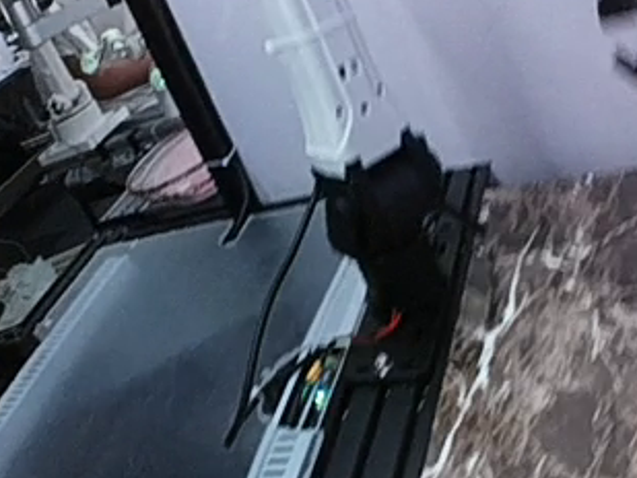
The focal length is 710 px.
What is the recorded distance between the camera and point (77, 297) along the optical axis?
851mm

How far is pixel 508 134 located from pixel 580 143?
7.6 cm

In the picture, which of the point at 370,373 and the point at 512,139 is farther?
the point at 512,139

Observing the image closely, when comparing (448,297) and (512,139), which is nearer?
(448,297)

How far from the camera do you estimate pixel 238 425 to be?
1.756ft

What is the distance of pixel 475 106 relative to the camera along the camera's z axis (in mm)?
711

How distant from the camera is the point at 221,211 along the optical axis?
88.8 cm

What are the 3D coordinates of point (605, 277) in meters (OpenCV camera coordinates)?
(0.223, 0.028, 0.519)

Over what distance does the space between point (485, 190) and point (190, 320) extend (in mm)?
324

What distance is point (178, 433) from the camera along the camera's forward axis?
554 millimetres

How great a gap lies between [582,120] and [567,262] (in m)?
0.196

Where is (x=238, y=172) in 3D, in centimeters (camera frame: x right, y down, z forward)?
(-9.4, -7.8, 81.8)

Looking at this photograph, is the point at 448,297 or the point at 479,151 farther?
the point at 479,151

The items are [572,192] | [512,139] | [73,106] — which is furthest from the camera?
[73,106]

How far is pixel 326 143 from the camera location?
18.66 inches

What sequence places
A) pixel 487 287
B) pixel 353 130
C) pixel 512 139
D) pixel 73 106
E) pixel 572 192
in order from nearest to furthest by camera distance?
pixel 353 130
pixel 487 287
pixel 572 192
pixel 512 139
pixel 73 106

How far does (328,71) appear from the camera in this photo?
44.5cm

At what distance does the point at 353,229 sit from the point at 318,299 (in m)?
0.149

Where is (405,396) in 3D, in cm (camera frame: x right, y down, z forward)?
(6.2, 11.3, 49.7)

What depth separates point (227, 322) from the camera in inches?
26.20

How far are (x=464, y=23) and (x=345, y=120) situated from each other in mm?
272

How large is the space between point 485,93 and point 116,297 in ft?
1.550

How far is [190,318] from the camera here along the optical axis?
702 mm
